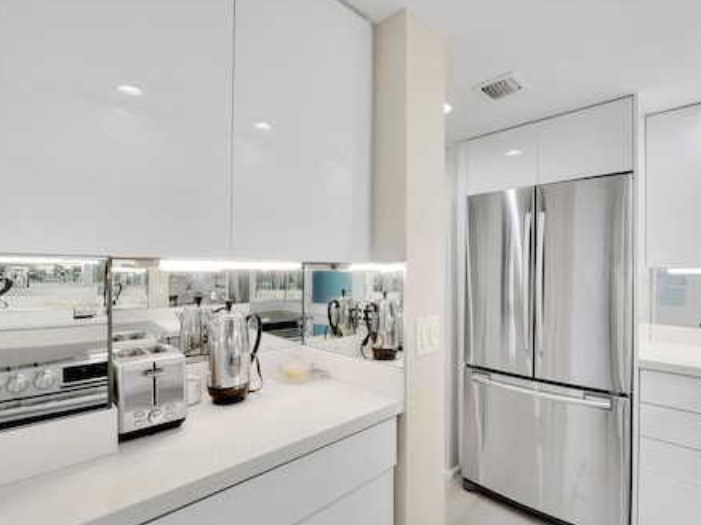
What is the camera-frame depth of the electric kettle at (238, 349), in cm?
132.3
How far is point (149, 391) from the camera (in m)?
1.076
